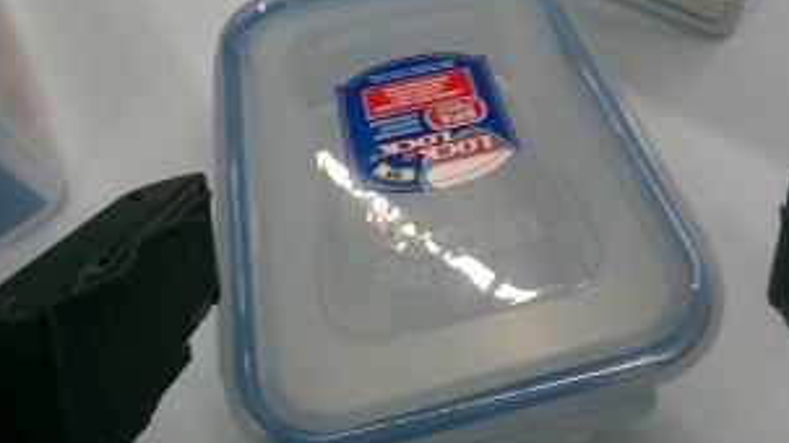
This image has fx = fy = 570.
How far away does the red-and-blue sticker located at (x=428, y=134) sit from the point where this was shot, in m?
0.129 m

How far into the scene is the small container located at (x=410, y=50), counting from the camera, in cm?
14.4 cm

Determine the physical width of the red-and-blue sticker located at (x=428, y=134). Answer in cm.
3.7 cm

